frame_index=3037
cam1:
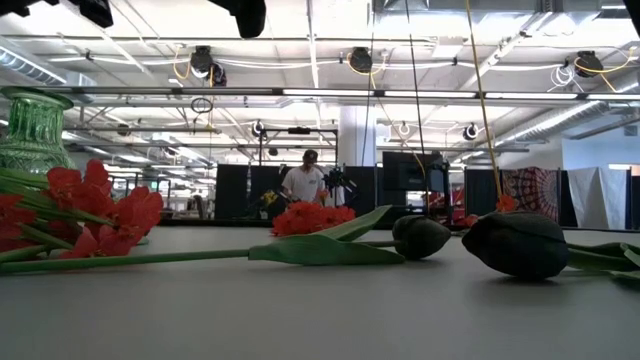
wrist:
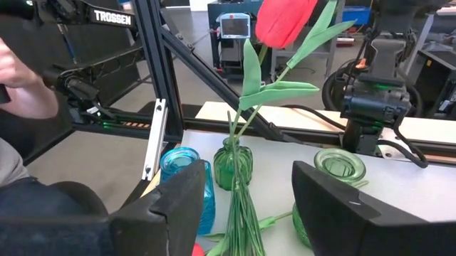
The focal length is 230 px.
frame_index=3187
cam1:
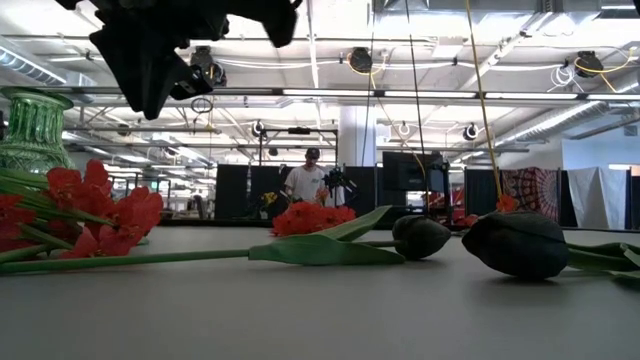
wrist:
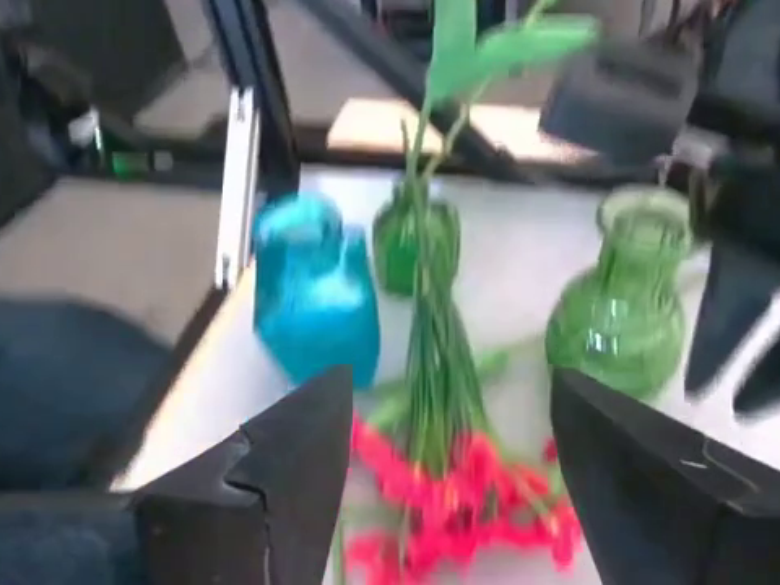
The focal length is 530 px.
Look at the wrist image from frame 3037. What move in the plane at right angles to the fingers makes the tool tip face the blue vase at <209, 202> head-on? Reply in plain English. You'd go 3.4 centimeters left and 11.8 centimeters down.
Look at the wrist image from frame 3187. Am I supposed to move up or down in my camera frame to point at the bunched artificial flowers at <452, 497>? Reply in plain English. Looks like down.
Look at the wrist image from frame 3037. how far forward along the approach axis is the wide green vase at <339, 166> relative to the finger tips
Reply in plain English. About 11.8 centimeters along the axis.
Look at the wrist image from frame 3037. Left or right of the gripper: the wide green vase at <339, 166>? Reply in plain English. For the wide green vase at <339, 166>, it's right.
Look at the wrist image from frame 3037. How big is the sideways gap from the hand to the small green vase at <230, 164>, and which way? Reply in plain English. It's 0.9 centimeters left.
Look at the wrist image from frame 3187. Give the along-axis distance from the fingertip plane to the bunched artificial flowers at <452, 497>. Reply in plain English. 10.7 centimeters along the approach axis.
